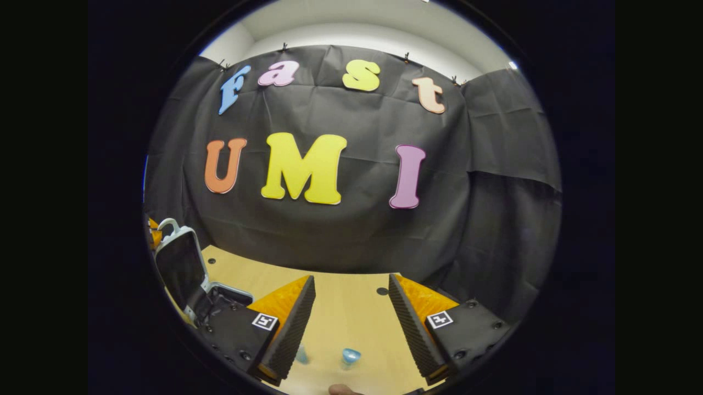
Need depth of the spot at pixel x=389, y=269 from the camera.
89.1cm.

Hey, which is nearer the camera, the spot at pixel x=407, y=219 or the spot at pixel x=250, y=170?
The spot at pixel x=250, y=170.

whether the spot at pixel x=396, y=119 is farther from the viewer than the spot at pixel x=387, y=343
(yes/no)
Yes.

